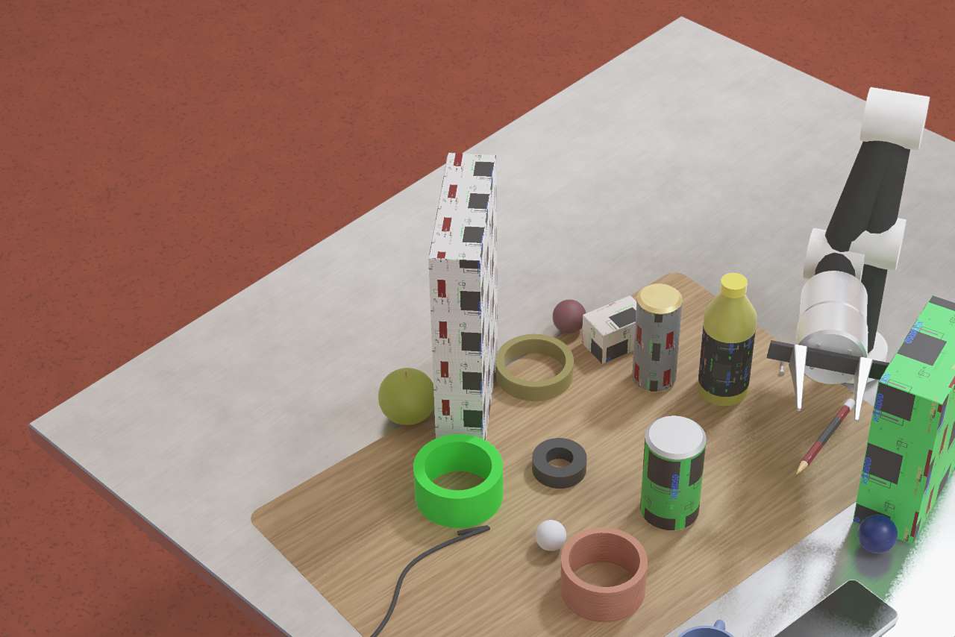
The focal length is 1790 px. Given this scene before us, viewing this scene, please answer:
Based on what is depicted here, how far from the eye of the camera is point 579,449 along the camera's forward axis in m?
2.067

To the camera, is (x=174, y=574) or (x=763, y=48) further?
(x=763, y=48)

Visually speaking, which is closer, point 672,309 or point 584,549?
point 584,549

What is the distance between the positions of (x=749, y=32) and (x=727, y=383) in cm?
196.4

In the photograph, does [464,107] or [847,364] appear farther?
[464,107]

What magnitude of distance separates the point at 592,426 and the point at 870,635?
0.423 m

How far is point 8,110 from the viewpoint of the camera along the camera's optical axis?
3.742 meters

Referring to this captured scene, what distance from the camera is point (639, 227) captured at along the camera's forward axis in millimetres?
2406

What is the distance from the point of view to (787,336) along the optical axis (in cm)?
223.8

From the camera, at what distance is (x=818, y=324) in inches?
76.16

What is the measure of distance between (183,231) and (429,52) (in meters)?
0.766

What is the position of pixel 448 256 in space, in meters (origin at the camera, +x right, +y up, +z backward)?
(-0.030, 0.065, -1.890)

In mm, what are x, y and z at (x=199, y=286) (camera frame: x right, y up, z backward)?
(-512, 58, -3303)

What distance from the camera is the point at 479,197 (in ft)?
6.453

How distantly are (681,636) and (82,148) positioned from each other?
87.87 inches

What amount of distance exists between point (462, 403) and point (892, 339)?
0.576 m

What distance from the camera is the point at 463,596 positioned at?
1930mm

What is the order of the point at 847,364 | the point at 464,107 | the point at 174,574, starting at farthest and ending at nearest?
the point at 464,107
the point at 174,574
the point at 847,364

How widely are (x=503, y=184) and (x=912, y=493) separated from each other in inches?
31.27

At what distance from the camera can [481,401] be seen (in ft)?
6.627

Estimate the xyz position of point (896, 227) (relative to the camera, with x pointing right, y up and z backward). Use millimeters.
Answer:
(477, 104, -2039)

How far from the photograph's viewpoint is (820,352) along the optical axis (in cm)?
193.3

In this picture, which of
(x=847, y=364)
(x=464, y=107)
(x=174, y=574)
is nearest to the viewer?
(x=847, y=364)
